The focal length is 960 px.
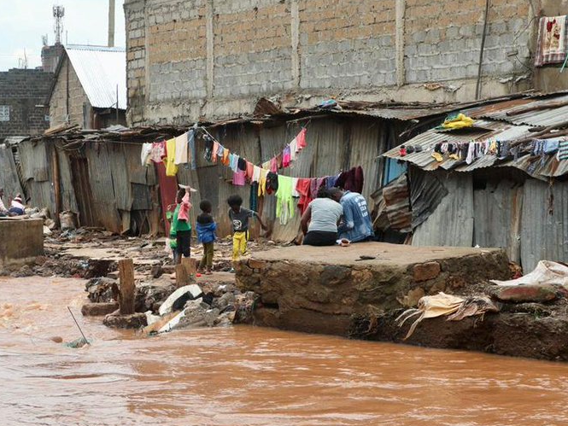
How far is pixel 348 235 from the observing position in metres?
12.2

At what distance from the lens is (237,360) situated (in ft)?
29.4

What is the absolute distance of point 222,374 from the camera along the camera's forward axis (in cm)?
835

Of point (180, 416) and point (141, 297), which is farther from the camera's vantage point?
point (141, 297)

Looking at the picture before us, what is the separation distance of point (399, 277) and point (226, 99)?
1368 cm

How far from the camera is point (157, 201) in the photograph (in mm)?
20819

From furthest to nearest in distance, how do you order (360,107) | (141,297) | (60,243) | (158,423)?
(60,243) → (360,107) → (141,297) → (158,423)

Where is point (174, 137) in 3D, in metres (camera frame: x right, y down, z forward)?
(-2.27, -1.58, 19.84)

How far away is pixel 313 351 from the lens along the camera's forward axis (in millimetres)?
9317

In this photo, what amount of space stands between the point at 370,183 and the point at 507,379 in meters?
8.01

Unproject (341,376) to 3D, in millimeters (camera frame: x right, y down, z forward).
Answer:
(479, 1381, 8138)

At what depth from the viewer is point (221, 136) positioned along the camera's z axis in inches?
753

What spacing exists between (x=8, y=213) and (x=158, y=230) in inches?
128

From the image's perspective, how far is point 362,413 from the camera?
22.6 ft

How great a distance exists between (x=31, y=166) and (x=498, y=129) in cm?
1571

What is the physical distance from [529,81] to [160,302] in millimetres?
8272

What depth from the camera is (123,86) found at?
1487 inches

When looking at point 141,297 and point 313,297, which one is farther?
point 141,297

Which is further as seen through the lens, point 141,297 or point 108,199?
point 108,199

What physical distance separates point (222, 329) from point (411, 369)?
2995 millimetres

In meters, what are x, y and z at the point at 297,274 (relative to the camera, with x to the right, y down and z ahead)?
(0.14, 0.66, 10.28)

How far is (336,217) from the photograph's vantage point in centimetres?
1195

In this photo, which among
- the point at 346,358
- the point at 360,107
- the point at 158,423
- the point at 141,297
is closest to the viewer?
the point at 158,423
